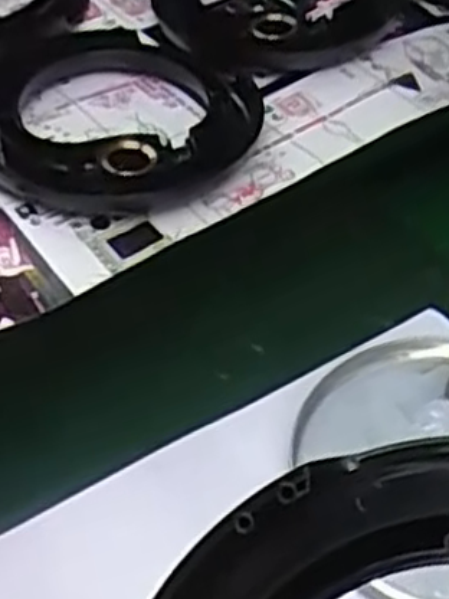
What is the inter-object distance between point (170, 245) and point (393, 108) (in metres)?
0.139

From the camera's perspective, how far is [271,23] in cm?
48.8

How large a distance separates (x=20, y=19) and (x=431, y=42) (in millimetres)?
215

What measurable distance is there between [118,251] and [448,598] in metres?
0.187

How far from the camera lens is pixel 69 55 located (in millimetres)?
476

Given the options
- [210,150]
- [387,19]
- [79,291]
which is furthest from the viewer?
[387,19]

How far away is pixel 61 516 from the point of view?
1.256 ft

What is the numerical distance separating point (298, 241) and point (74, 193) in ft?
0.434

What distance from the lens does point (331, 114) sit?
462mm

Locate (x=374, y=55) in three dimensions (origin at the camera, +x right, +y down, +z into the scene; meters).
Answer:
(0.076, -0.123, 0.489)

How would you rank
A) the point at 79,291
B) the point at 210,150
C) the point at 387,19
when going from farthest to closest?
the point at 387,19 → the point at 210,150 → the point at 79,291

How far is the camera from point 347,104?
1.537 feet

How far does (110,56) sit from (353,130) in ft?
0.414

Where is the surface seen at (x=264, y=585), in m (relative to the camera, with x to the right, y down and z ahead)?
(0.007, 0.050, 0.167)

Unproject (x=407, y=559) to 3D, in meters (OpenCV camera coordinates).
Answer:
(0.031, 0.044, 0.164)

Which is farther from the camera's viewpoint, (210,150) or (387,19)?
(387,19)

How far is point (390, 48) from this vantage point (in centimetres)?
49.6

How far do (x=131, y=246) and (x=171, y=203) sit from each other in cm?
2.6

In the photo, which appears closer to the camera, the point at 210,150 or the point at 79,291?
the point at 79,291

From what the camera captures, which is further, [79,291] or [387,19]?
[387,19]

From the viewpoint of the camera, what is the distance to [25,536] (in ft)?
1.239

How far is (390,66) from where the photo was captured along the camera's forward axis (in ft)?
1.598

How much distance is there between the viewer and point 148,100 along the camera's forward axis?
47.2 centimetres
